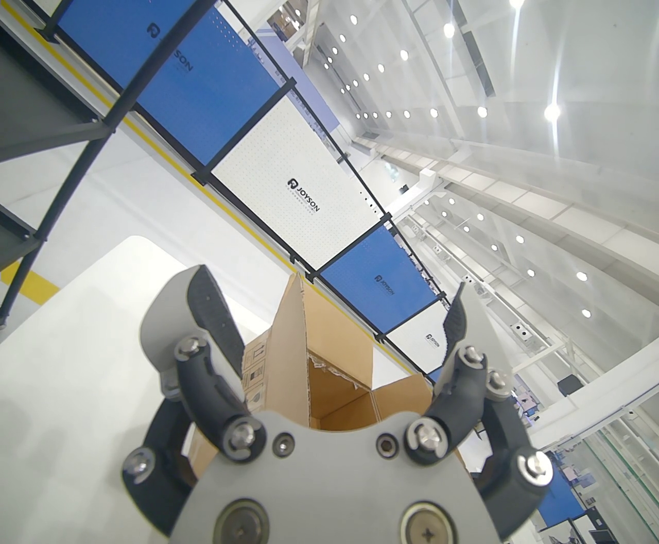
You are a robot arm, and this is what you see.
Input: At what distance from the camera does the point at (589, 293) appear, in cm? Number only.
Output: 492.1
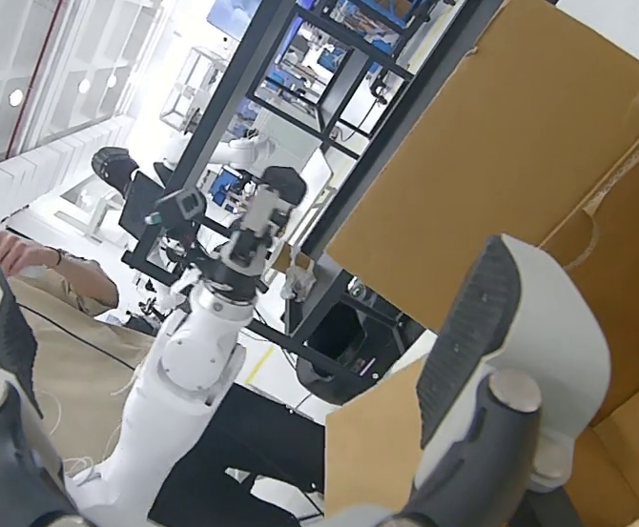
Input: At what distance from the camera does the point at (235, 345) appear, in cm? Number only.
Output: 54.8
